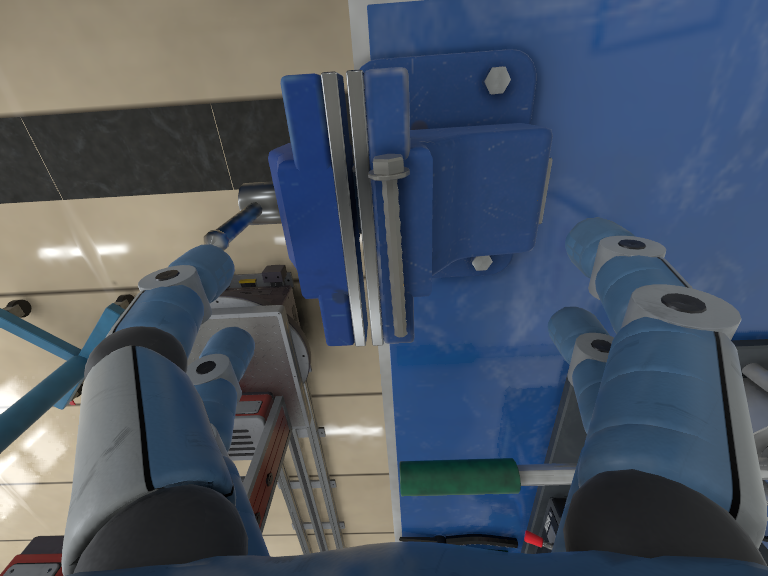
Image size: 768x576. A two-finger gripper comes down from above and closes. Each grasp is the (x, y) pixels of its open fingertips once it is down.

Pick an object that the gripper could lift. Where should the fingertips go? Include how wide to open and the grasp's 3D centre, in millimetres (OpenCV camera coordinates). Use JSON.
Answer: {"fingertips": [[387, 125], [391, 198]], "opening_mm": 31, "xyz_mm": [2, -56, 153]}

